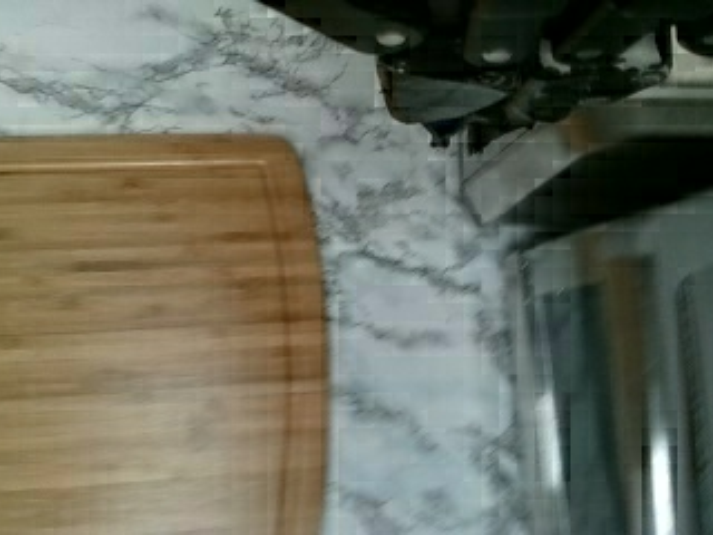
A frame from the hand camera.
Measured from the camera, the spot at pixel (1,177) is 0.418 m away.
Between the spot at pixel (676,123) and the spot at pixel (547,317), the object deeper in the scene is the spot at pixel (547,317).
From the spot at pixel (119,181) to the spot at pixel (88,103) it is 0.065 m.
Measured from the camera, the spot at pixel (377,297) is 0.459 m away.
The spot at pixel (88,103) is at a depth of 0.449 m.
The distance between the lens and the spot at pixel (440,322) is 0.462 m.
